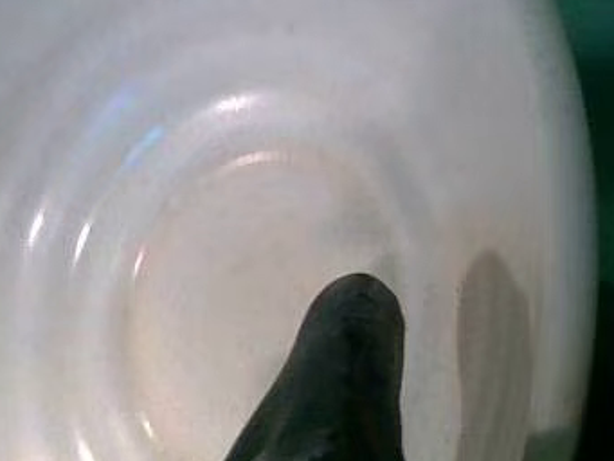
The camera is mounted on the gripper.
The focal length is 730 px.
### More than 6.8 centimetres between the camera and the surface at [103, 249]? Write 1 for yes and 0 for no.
1

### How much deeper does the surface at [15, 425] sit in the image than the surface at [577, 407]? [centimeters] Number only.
10.0

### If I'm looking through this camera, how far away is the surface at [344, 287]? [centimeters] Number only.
9.7

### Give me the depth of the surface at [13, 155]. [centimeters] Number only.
16.1

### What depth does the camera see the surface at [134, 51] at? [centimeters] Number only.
15.1

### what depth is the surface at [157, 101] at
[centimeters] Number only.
15.3

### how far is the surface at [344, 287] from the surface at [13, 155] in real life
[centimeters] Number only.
9.5

